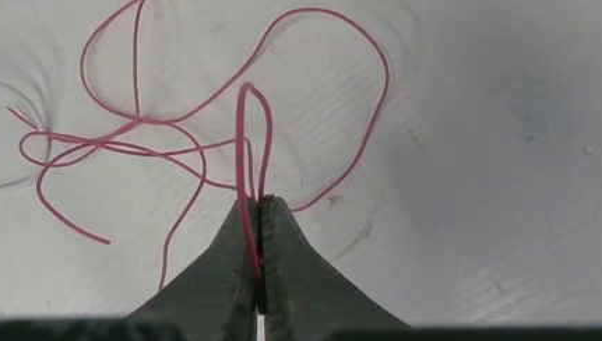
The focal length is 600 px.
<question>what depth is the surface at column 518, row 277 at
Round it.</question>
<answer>about 21 centimeters</answer>
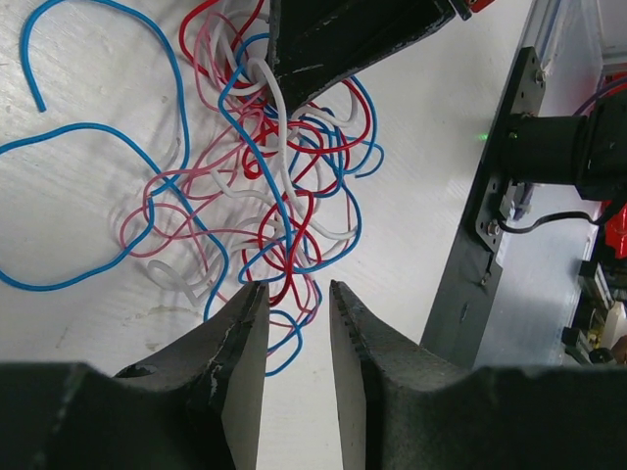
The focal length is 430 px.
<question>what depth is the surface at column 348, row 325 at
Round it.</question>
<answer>about 10 centimeters</answer>
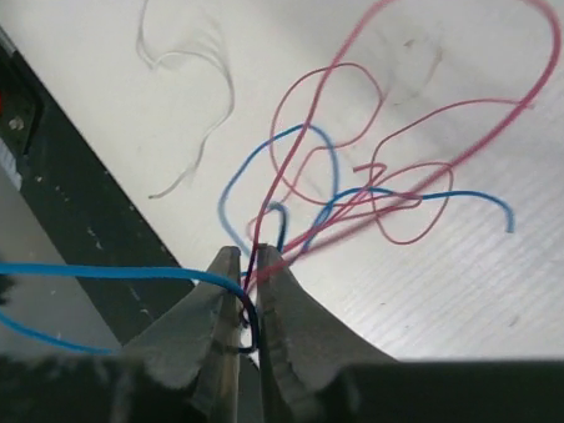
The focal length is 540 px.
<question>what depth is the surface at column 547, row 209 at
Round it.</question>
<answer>about 24 centimeters</answer>
